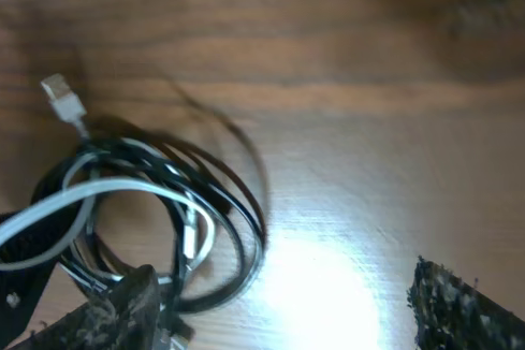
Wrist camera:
Input: my fingertips and the coil near column 154, row 227, less than 30cm apart? (yes/no)
If it isn't there, say "missing".
Output: Yes
